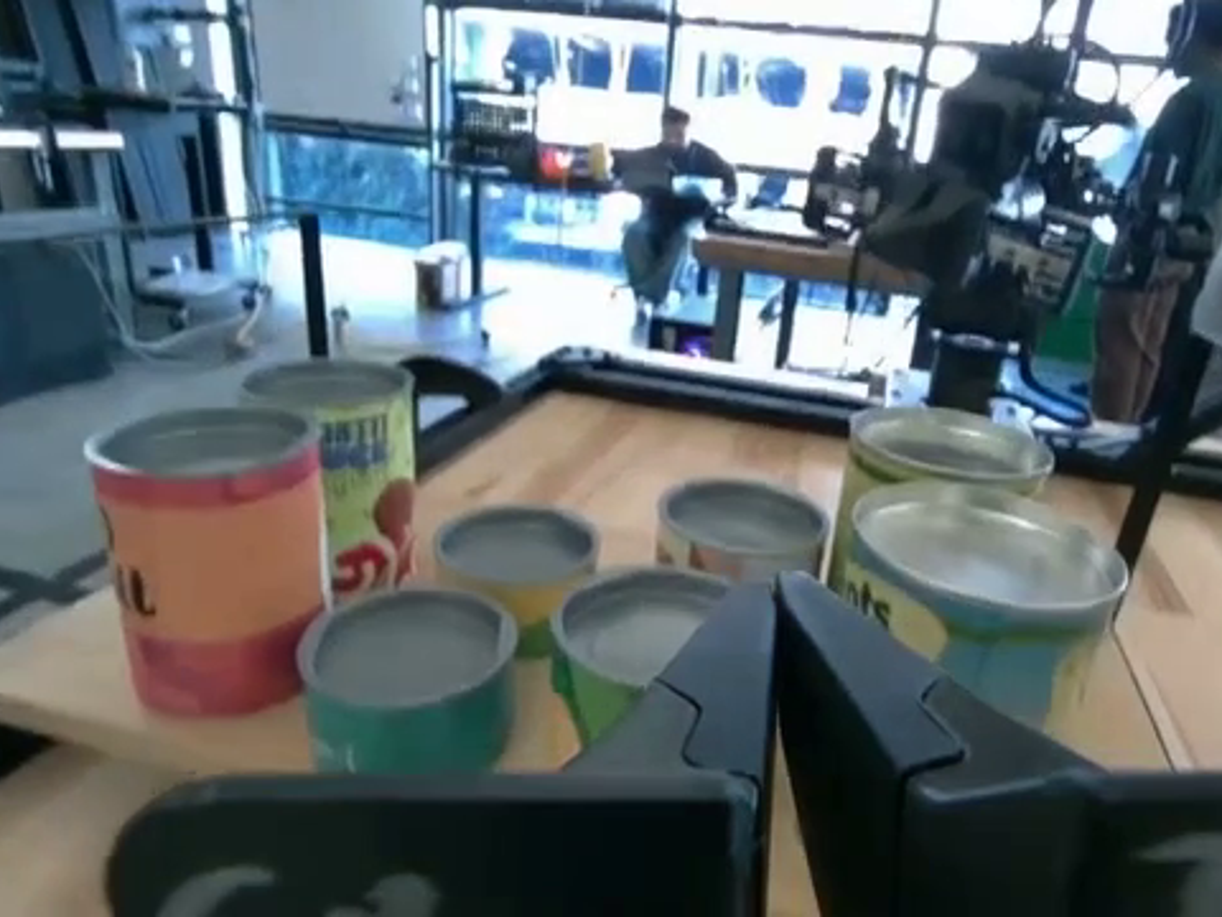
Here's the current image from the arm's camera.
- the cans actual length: 4 inches
